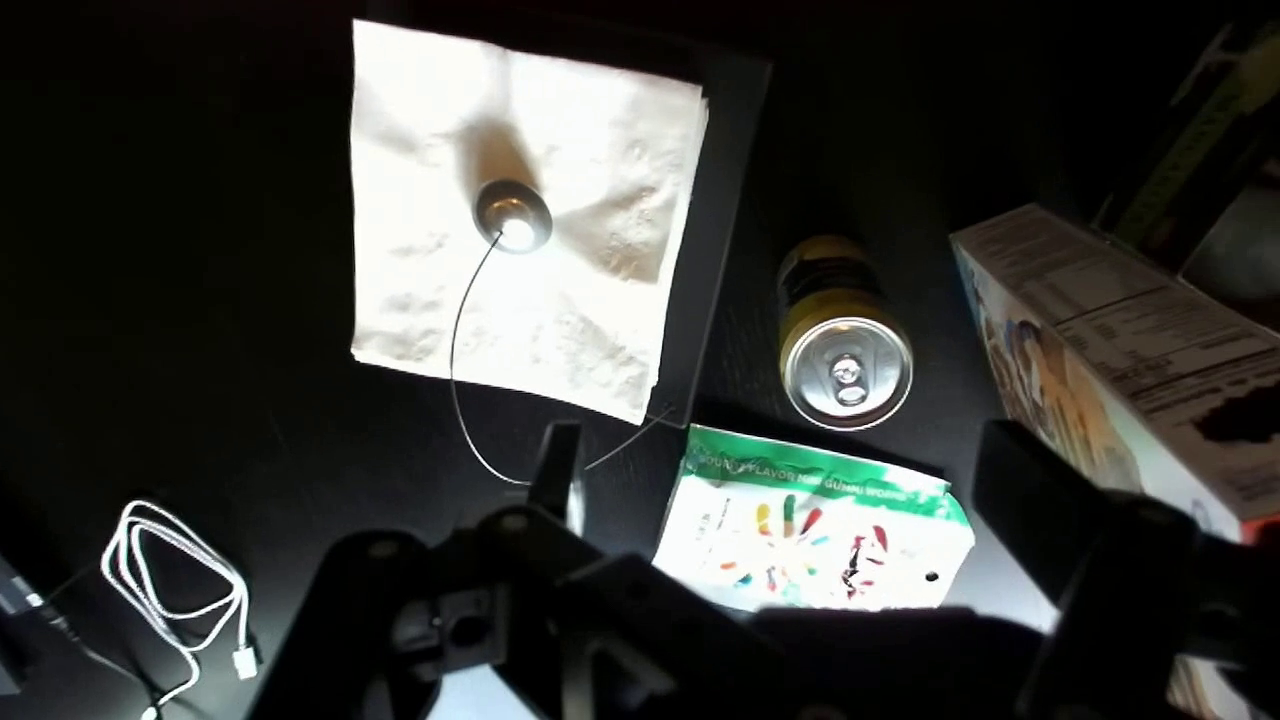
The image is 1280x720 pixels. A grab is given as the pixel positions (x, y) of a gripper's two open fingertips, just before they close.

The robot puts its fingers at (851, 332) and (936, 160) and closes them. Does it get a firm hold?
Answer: No

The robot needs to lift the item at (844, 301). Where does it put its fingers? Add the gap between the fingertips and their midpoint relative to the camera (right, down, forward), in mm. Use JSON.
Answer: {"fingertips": [[761, 364], [924, 324]], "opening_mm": 77, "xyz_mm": [93, -9, 347]}

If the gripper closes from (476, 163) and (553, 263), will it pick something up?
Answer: Yes

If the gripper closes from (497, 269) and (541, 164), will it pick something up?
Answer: Yes

